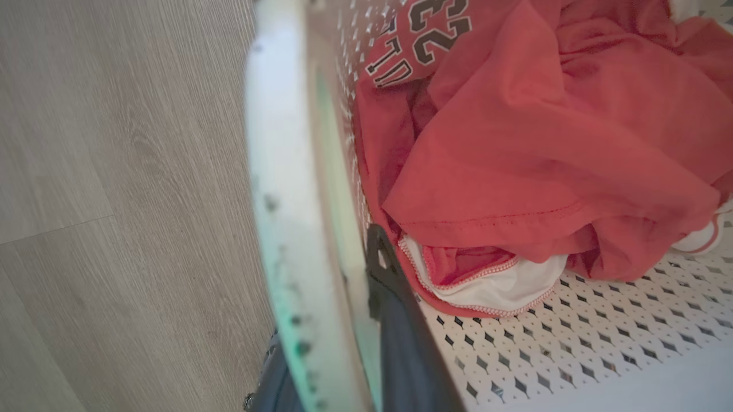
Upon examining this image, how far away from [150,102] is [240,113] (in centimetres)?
11.2

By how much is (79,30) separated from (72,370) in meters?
0.50

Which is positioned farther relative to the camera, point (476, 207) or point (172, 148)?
point (172, 148)

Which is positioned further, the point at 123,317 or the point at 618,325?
the point at 123,317

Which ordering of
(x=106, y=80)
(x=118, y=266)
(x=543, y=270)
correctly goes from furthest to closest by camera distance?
(x=118, y=266), (x=106, y=80), (x=543, y=270)

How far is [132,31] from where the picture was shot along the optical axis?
32.9cm

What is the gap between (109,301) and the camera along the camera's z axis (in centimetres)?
39.2

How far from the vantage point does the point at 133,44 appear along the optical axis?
0.33 metres

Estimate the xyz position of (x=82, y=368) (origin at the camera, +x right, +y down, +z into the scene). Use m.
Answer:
(-0.445, 0.274, 0.409)

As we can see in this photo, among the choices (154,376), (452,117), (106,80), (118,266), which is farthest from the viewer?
(154,376)

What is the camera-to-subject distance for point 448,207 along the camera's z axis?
5.61 inches

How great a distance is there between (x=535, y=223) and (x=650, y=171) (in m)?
0.05

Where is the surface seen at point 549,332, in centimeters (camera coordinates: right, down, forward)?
(11.0, 8.1, 16.2)

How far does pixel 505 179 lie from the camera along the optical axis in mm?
136

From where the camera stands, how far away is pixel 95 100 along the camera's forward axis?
0.34m

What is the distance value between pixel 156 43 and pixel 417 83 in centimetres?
36.3

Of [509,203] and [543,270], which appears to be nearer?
[509,203]

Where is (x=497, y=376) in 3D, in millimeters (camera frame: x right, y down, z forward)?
(69, 95, 143)

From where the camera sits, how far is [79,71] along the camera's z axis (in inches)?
12.95

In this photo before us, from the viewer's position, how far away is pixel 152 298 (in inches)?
15.67

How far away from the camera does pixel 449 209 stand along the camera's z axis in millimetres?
143

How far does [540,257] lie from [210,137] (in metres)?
0.38
